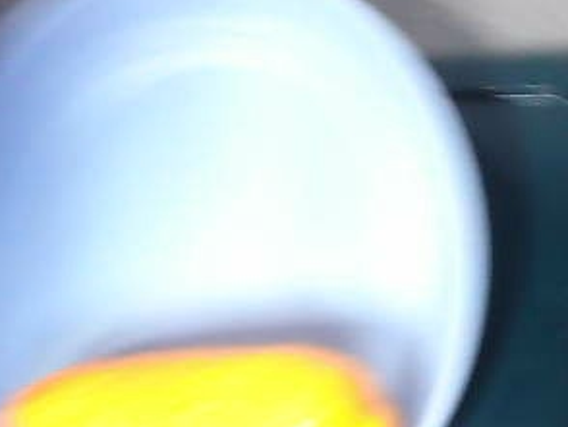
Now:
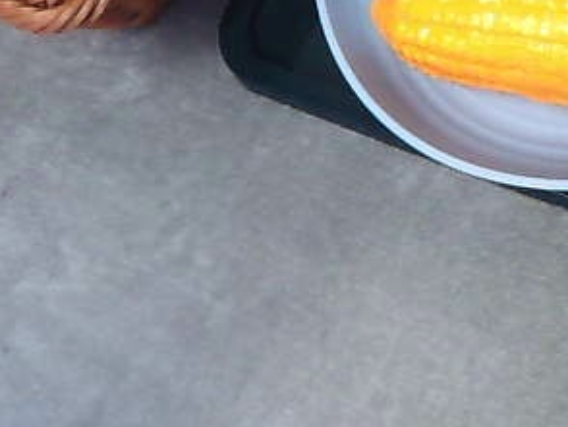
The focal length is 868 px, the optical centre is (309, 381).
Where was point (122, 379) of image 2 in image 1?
out of view
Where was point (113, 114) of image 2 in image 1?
out of view
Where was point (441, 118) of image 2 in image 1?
out of view
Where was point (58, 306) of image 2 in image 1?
out of view
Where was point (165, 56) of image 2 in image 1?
out of view
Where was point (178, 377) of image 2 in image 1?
out of view
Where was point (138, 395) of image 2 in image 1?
out of view
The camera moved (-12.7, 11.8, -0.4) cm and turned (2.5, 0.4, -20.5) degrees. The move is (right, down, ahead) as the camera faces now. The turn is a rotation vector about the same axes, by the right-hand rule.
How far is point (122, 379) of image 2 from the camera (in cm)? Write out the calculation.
Same point in image 1: out of view, so can't triangulate
Depth ≈ 33.6 cm
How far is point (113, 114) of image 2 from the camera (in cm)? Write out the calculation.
Same point in image 1: out of view, so can't triangulate
Depth ≈ 36.5 cm
